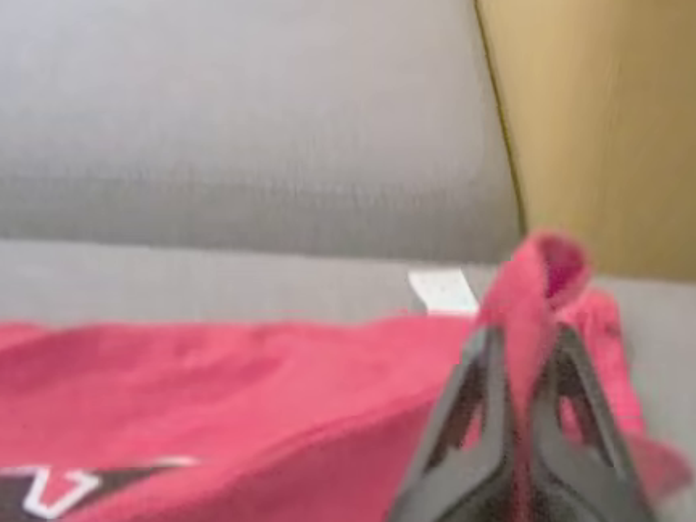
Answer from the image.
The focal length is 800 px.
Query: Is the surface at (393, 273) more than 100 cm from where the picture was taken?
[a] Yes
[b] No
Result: b
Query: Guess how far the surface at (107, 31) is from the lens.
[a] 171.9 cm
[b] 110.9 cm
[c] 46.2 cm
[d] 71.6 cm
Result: d
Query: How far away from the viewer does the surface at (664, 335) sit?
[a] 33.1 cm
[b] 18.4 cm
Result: a
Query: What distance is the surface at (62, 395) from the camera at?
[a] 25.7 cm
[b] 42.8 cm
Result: a
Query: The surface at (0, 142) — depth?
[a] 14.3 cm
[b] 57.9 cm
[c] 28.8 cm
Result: b
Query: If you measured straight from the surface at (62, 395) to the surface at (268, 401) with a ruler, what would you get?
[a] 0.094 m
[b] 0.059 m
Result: b
